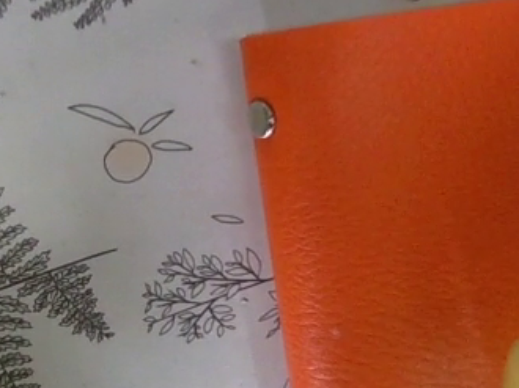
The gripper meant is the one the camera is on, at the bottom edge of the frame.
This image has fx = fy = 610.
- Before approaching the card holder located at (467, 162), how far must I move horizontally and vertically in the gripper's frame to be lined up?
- Aligning the claw with the card holder located at (467, 162) in the tool frame takes 4 cm right and 3 cm up.
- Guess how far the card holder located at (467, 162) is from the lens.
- The z-distance from the camera to the card holder is 10 cm.
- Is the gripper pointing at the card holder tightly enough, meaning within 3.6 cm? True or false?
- false
